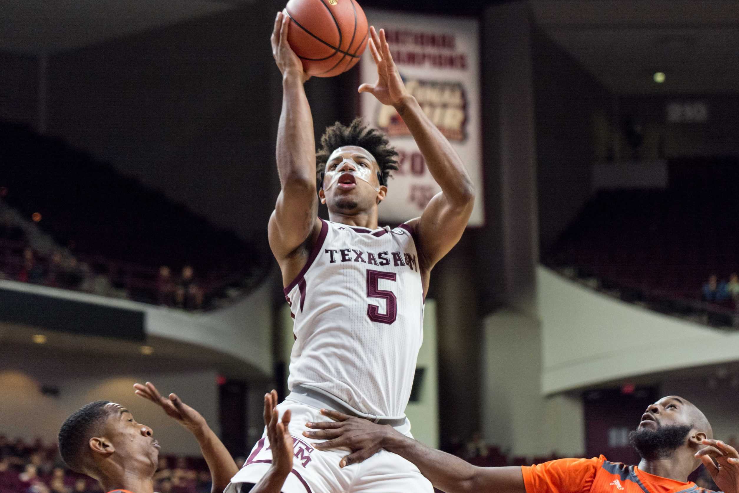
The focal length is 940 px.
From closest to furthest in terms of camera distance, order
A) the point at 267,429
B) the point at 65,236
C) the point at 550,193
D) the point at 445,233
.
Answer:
the point at 267,429, the point at 445,233, the point at 65,236, the point at 550,193

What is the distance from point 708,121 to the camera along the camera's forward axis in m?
24.2

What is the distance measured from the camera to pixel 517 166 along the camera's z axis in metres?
19.1

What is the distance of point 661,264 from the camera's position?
62.0 feet

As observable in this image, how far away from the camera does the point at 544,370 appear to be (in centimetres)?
1893

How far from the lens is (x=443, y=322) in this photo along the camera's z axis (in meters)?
18.5

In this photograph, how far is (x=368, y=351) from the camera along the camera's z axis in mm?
3291

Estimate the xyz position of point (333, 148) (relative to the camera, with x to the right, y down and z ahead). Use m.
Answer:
(-0.15, -0.40, 3.89)

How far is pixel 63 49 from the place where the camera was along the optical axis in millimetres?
20908

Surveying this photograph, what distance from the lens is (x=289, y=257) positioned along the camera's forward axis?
340 cm

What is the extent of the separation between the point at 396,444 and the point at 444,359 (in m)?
15.5

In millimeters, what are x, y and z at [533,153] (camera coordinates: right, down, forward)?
(3336, -1896, 19226)

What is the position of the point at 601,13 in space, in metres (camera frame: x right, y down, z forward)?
(4.79, -4.81, 19.53)

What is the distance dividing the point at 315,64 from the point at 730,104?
74.6 ft

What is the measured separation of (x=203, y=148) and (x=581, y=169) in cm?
870

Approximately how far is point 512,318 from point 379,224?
389 centimetres

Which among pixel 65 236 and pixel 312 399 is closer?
pixel 312 399

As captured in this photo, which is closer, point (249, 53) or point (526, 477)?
point (526, 477)

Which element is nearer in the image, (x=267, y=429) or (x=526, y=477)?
(x=267, y=429)

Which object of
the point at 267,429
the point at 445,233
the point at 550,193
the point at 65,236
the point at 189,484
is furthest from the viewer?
the point at 550,193

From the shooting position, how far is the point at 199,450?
18759 millimetres

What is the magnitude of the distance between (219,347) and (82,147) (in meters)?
6.79

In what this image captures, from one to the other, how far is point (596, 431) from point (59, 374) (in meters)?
11.0
